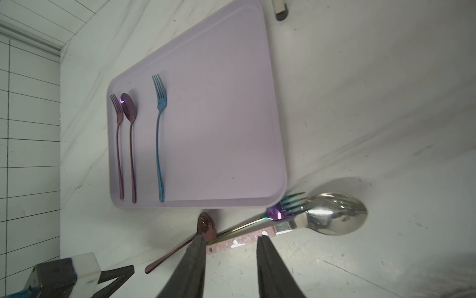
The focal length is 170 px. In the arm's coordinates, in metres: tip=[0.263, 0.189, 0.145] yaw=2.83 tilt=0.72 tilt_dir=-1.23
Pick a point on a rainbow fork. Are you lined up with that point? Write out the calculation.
Rainbow fork: at (275, 212)
Where the gripper would land, going straight down: (281, 202)
Offset right in the picture ≈ -0.008 m
Offset up in the picture ≈ -0.013 m
Picture right, in the arm's axes = (cos(yaw), sin(yaw)) = (cos(2.83), sin(2.83)) = (-0.952, 0.307)
Picture up, in the arm's axes = (-sin(yaw), cos(yaw)) = (-0.307, -0.952)
Move = offset right × picture right + offset up × picture up = -0.008 × (-0.952, 0.307) + (-0.013) × (-0.307, -0.952) = (0.012, 0.010) m
Target = tip + move = (0.263, 0.189) + (0.012, 0.010) = (0.275, 0.199) m
Length of the move = √(0.012² + 0.010²) = 0.016 m
Lined up (within 0.02 m)? 0.016 < 0.02, so yes
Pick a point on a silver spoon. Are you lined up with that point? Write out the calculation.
Silver spoon: at (334, 213)
Where the gripper would land, going straight down: (281, 202)
Offset right in the picture ≈ 0.054 m
Offset up in the picture ≈ -0.001 m
Picture right, in the arm's axes = (cos(yaw), sin(yaw)) = (cos(2.83), sin(2.83)) = (-0.952, 0.307)
Picture up, in the arm's axes = (-sin(yaw), cos(yaw)) = (-0.307, -0.952)
Move = offset right × picture right + offset up × picture up = 0.054 × (-0.952, 0.307) + (-0.001) × (-0.307, -0.952) = (-0.051, 0.018) m
Target = tip + move = (0.263, 0.189) + (-0.051, 0.018) = (0.212, 0.207) m
Length of the move = √((-0.051)² + 0.018²) = 0.054 m
Lined up (within 0.02 m)? 0.054 ≥ 0.02, so no
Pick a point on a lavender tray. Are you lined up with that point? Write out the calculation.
Lavender tray: at (218, 116)
Where the gripper would land, going straight down: (281, 202)
Offset right in the picture ≈ -0.092 m
Offset up in the picture ≈ 0.110 m
Picture right, in the arm's axes = (cos(yaw), sin(yaw)) = (cos(2.83), sin(2.83)) = (-0.952, 0.307)
Picture up, in the arm's axes = (-sin(yaw), cos(yaw)) = (-0.307, -0.952)
Move = offset right × picture right + offset up × picture up = -0.092 × (-0.952, 0.307) + 0.110 × (-0.307, -0.952) = (0.054, -0.133) m
Target = tip + move = (0.263, 0.189) + (0.054, -0.133) = (0.317, 0.056) m
Length of the move = √(0.054² + (-0.133)²) = 0.144 m
Lined up (within 0.02 m)? 0.144 ≥ 0.02, so no
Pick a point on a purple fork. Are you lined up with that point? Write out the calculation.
Purple fork: at (116, 103)
Where the gripper would land, going straight down: (281, 202)
Offset right in the picture ≈ -0.371 m
Offset up in the picture ≈ 0.173 m
Picture right, in the arm's axes = (cos(yaw), sin(yaw)) = (cos(2.83), sin(2.83)) = (-0.952, 0.307)
Picture up, in the arm's axes = (-sin(yaw), cos(yaw)) = (-0.307, -0.952)
Move = offset right × picture right + offset up × picture up = -0.371 × (-0.952, 0.307) + 0.173 × (-0.307, -0.952) = (0.300, -0.279) m
Target = tip + move = (0.263, 0.189) + (0.300, -0.279) = (0.563, -0.090) m
Length of the move = √(0.300² + (-0.279)²) = 0.410 m
Lined up (within 0.02 m)? 0.410 ≥ 0.02, so no
